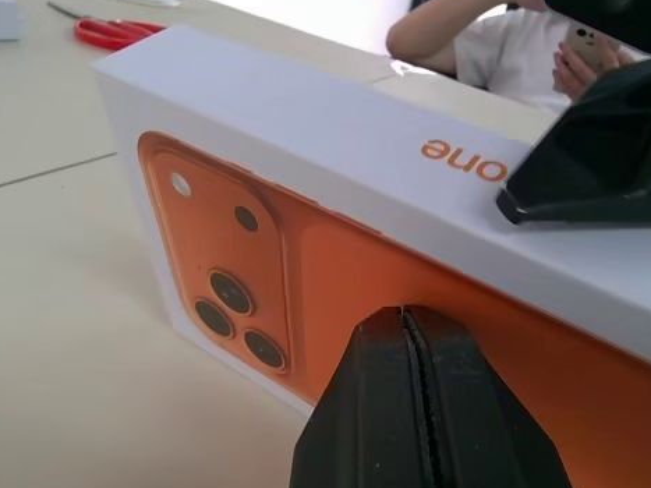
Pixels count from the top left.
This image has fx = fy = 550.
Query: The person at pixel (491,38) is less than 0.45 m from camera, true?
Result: No.
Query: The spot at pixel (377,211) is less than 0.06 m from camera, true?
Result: No.
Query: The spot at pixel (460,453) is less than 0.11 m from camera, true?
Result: Yes.
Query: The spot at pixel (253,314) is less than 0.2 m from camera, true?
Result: Yes.
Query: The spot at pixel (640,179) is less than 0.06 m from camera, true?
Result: No.
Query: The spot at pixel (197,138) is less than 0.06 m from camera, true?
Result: No.
